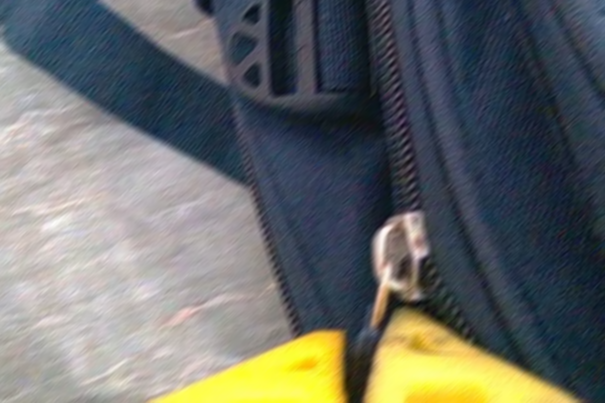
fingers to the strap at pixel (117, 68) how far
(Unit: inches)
4.8 inches.
